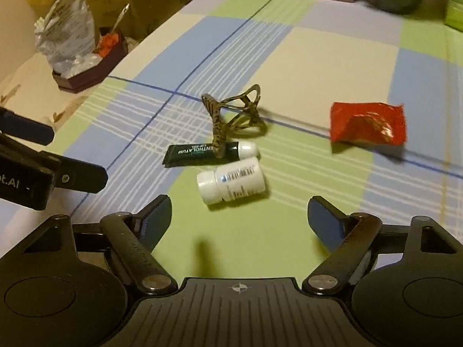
Operator: How long do you think the small white plastic bottle is? Measure in cm.
Robot: 4.7 centimeters.
Operator: Let me know whether the small white plastic bottle exceeds 5 centimeters in width. (yes/no)
Robot: No.
Operator: The small white plastic bottle is how far from the camera? Measure in cm.
Robot: 19.8 centimeters.
Operator: Looking at this photo, what's the depth of the red snack packet at [354, 122]? Measure in cm.
Robot: 21.5 centimeters.
